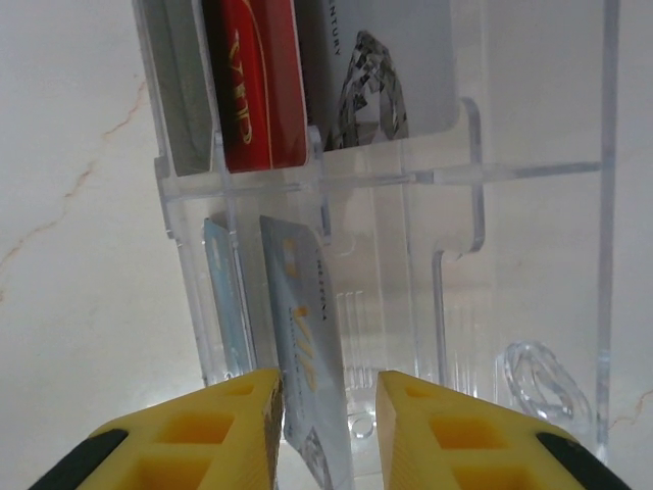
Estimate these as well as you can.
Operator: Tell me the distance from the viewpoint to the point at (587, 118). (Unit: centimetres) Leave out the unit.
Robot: 16.0
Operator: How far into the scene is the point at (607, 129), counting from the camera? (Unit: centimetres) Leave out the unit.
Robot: 16.1
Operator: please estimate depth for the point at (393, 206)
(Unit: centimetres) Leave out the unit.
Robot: 15.9
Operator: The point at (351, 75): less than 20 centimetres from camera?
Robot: yep
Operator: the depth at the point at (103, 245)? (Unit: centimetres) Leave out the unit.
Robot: 15.9
